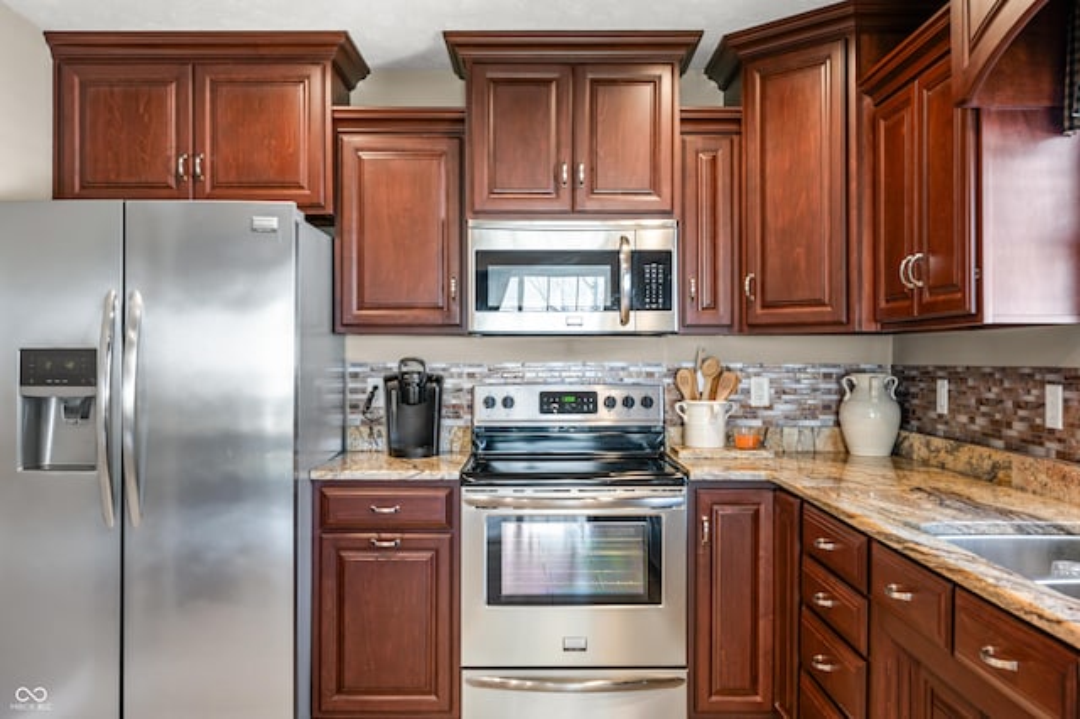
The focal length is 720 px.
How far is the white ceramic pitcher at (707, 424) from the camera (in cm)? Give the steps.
Opposite edges: (675, 408), (733, 408)
True span ≈ 22.7 cm
Span in the image = 733 - 675 = 58 px
Distance = focal length × true span / span in the image = 720 × 22.7 / 58 = 281.8 cm
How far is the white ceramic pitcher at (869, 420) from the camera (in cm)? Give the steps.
Opposite edges: (868, 372), (868, 457)
True span ≈ 32.9 cm
Span in the image = 457 - 372 = 85 px
Distance = focal length × true span / span in the image = 720 × 32.9 / 85 = 278.7 cm
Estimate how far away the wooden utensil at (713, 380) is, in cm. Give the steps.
Opposite edges: (712, 356), (712, 400)
True span ≈ 17.6 cm
Span in the image = 400 - 356 = 44 px
Distance = focal length × true span / span in the image = 720 × 17.6 / 44 = 288.0 cm
